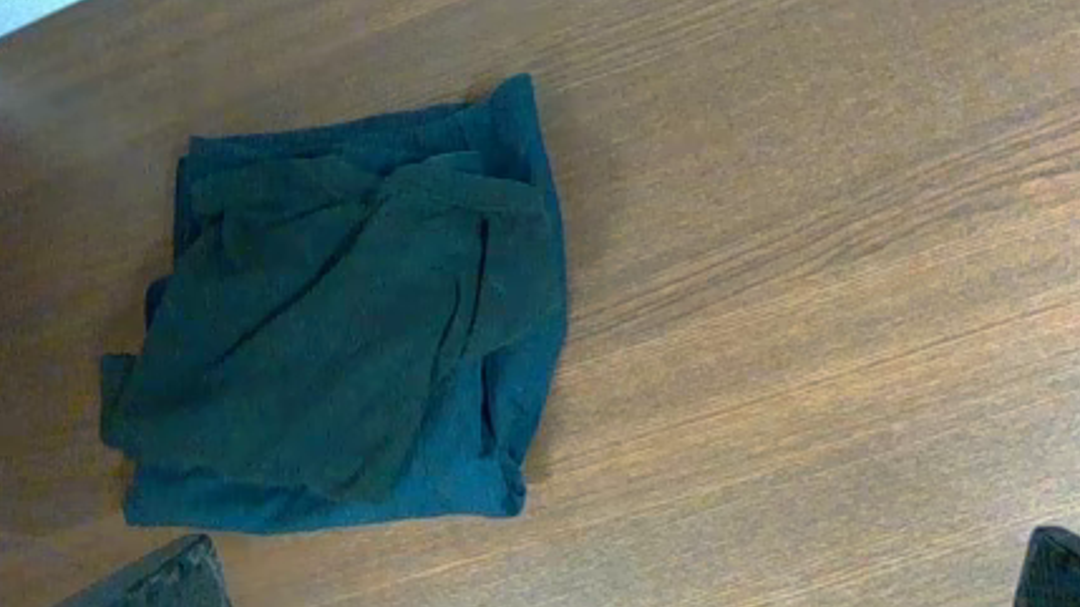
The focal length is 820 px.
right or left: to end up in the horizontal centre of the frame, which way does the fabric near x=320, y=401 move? right
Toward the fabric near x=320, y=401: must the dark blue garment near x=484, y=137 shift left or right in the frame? left
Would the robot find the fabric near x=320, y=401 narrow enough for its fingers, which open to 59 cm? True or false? true
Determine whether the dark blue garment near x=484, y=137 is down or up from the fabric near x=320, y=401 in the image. up
